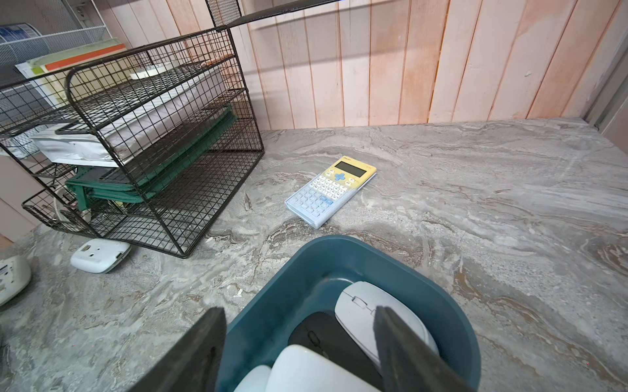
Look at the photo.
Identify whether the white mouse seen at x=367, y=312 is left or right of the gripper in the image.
Right.

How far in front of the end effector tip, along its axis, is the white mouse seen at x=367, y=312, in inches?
About 3.4 in.

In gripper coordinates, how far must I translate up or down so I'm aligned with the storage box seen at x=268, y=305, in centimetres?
Down 10.9 cm.

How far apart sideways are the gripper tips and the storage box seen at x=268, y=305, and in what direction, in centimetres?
Left 3.5 cm.

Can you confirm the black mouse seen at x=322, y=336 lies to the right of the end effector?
Yep.

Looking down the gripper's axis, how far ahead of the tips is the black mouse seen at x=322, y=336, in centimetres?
About 7.3 cm.

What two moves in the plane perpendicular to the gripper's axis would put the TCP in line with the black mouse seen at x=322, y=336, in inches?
Right 0.8 in; down 5.0 in.

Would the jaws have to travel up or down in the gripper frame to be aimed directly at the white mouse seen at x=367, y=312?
Down.

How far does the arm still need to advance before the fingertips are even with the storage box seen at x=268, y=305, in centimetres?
About 9.0 cm.

